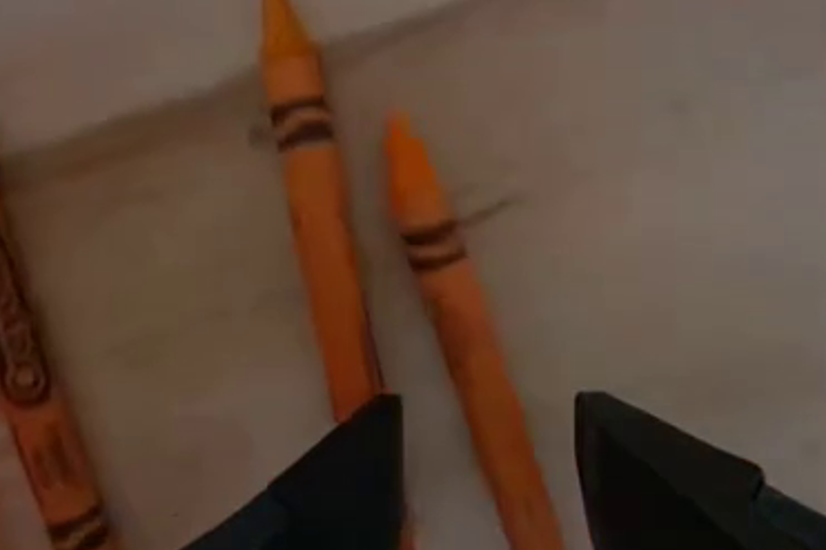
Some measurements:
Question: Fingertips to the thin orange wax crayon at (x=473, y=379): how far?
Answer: Roughly 0.8 cm.

